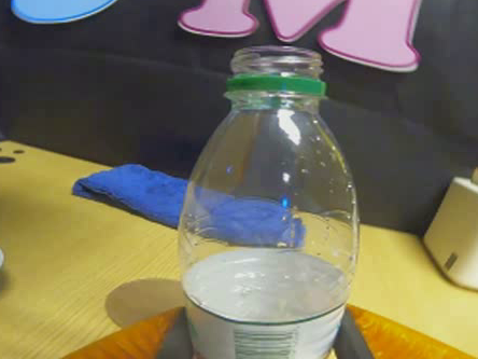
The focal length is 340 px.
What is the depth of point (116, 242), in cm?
37.1
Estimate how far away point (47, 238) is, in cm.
32.9
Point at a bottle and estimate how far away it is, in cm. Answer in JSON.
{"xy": [267, 219], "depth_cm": 9.9}
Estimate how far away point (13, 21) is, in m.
0.46
